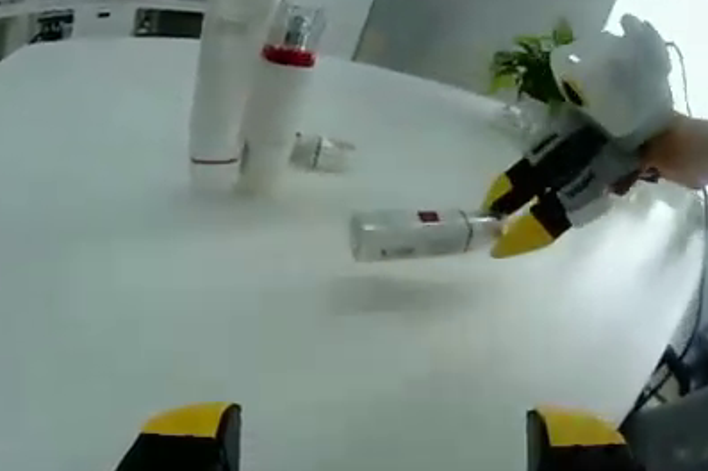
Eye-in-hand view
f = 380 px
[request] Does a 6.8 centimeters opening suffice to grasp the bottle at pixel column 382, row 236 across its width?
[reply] yes
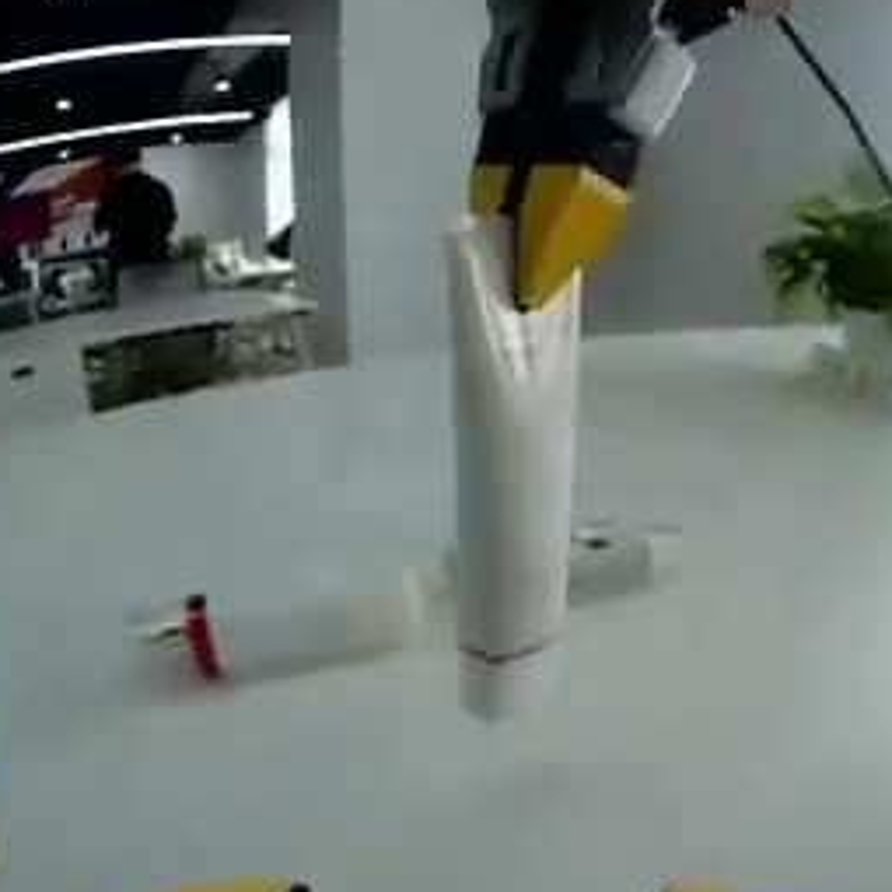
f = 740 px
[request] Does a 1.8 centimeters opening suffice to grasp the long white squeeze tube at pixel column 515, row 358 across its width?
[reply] no
